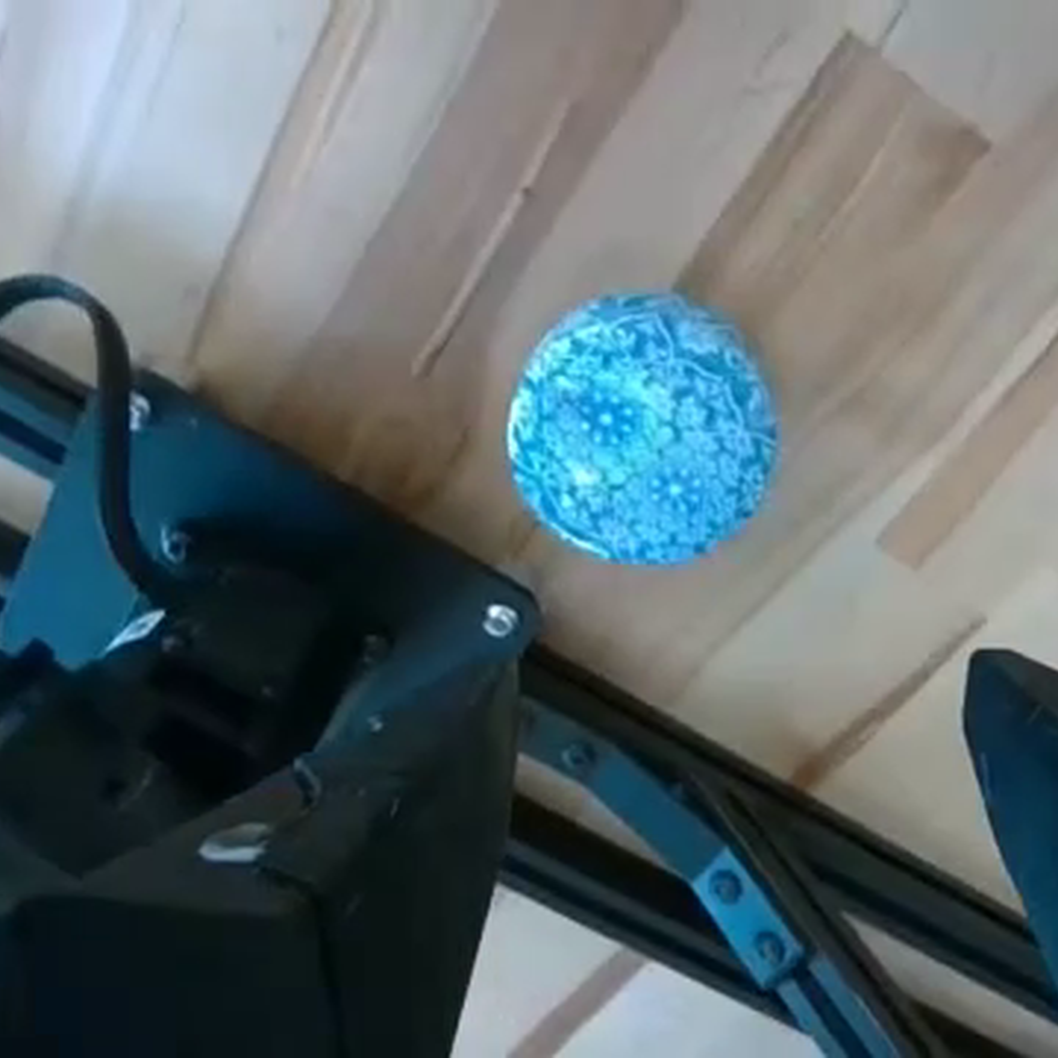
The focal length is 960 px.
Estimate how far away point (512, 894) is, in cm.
33.8
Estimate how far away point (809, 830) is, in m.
0.32
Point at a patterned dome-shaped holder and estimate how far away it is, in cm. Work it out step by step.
Location: (642, 415)
Edge pixels: (509, 429), (777, 429)
Span in the image = 777 - 509 = 268 px
Actual span: about 6.3 cm
Distance from the camera = focal length * actual span / span in the image = 960 * 6.3 / 268 = 22.6 cm
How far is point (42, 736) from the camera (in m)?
0.15
